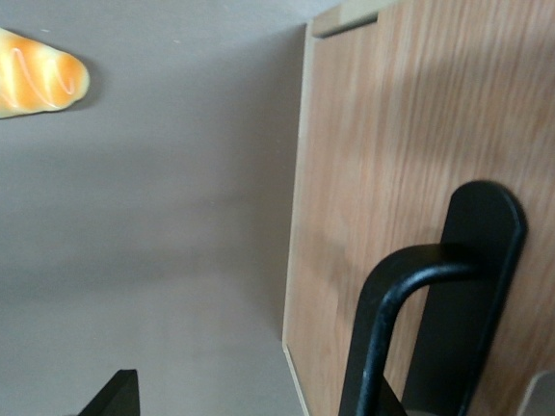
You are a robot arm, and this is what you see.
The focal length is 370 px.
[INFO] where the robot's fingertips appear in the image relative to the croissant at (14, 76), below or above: Below
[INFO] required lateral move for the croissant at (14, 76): Left
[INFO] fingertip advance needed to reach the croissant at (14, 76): 126 mm
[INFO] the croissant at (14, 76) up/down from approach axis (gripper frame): Up by 147 mm
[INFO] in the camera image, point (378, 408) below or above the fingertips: Below
